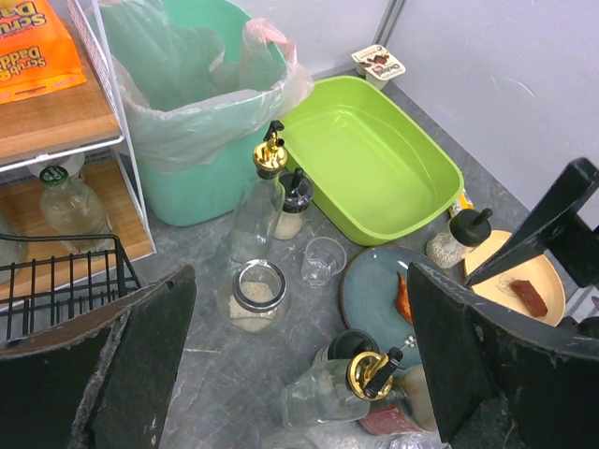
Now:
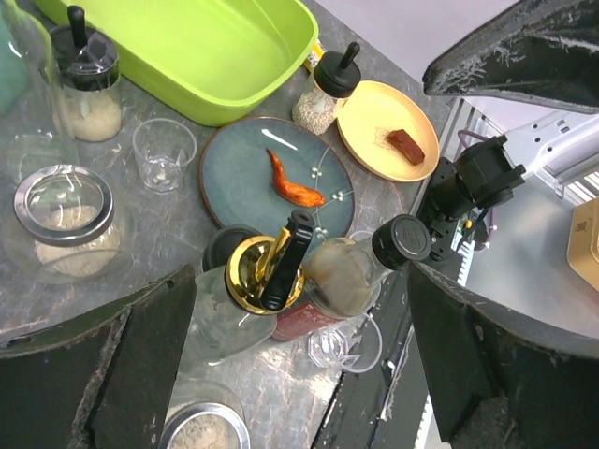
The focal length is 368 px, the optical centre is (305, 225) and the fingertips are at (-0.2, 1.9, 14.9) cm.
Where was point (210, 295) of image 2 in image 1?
[331, 375]
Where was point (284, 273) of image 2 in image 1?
[380, 377]
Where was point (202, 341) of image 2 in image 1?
[313, 406]
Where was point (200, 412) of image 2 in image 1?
out of view
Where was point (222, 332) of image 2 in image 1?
[331, 404]
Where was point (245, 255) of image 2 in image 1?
[362, 360]
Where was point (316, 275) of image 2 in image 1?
[408, 388]
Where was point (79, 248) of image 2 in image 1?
[255, 314]
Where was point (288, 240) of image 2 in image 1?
[387, 363]
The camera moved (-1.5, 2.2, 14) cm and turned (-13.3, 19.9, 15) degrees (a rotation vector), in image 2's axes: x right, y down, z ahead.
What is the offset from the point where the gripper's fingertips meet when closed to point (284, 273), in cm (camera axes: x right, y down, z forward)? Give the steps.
Match in image 1: (380, 377)
Lens distortion: small, but the shift is too small to rely on once the turn is undone
Depth ≈ 13.8 cm
Right of the camera = (x − centre x) × depth ÷ focal length = (284 − 305) × 13.8 ÷ 368 = -0.8 cm
Down from the camera = (y − centre y) × depth ÷ focal length = (273 − 225) × 13.8 ÷ 368 = 1.8 cm
Offset = (right, down, depth) − fingertips = (-0.8, 1.8, 13.8) − (-0.2, 1.9, 14.9) = (-0.6, -0.1, -1.1) cm
If I closed now, would that point be between the fingertips? yes
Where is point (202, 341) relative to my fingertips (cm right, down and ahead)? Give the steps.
Match in image 1: (313, 406)
Lens distortion: small, but the shift is too small to rely on once the turn is undone
Depth ≈ 22.7 cm
Right of the camera = (x − centre x) × depth ÷ focal length = (202 − 305) × 22.7 ÷ 368 = -6.4 cm
Down from the camera = (y − centre y) × depth ÷ focal length = (341 − 225) × 22.7 ÷ 368 = 7.2 cm
Offset = (right, down, depth) − fingertips = (-6.4, 7.2, 22.7) − (-0.2, 1.9, 14.9) = (-6.2, 5.3, 7.8) cm
If I closed now, would that point be between the fingertips? no
